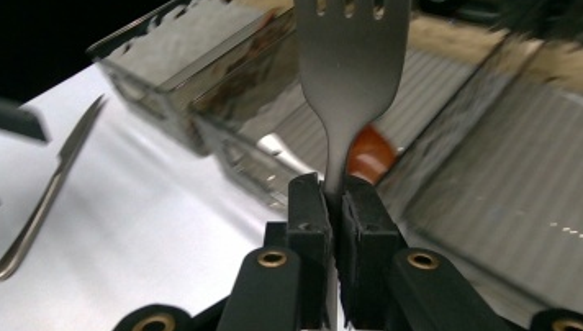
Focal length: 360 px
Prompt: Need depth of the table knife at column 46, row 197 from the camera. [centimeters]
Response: Its depth is about 33.3 cm.

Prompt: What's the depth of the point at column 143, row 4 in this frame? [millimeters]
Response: Close to 676 mm.

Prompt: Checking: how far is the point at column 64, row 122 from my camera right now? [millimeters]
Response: It's about 422 mm away.

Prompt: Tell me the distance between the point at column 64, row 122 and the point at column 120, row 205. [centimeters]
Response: Approximately 18.2 cm.

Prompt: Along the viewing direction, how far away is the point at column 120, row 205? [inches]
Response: Depth: 12.4 in.

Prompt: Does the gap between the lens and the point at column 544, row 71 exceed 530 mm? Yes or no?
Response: No.

